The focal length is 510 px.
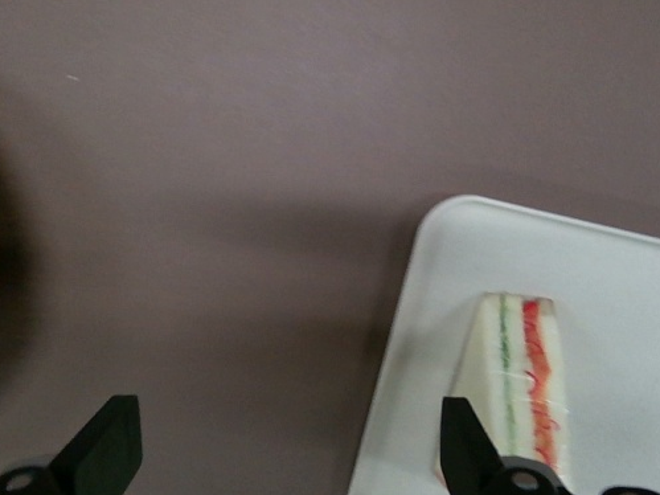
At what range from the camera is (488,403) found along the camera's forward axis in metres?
0.31

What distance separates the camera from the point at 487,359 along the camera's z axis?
1.073 feet

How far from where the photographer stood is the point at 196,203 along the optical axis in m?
0.34

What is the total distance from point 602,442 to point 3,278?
1.453 feet

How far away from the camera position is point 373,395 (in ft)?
1.22

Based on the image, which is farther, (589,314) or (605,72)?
(589,314)

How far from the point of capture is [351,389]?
37.1cm

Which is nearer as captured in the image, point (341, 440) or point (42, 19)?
point (42, 19)

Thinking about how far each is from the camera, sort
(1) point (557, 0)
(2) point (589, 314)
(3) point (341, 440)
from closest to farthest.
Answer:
(1) point (557, 0), (2) point (589, 314), (3) point (341, 440)

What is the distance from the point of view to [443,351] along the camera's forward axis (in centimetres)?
36.0

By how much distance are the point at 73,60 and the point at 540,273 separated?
0.34 m

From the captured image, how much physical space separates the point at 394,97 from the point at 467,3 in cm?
7.2

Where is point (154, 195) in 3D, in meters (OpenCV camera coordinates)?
(-0.118, -0.035, 0.343)

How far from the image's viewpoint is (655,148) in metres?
0.33

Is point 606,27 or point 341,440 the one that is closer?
point 606,27

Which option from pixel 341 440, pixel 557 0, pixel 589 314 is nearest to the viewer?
pixel 557 0

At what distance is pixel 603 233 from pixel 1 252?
409 mm

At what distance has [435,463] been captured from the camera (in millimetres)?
378

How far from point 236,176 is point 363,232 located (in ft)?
0.30

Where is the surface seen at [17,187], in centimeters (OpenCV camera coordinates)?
(-20.9, -4.1, 34.3)

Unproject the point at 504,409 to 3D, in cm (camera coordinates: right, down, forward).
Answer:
(10.3, 9.5, 30.2)

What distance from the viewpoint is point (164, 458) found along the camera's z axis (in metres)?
0.39

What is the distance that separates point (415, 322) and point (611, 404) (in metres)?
0.15
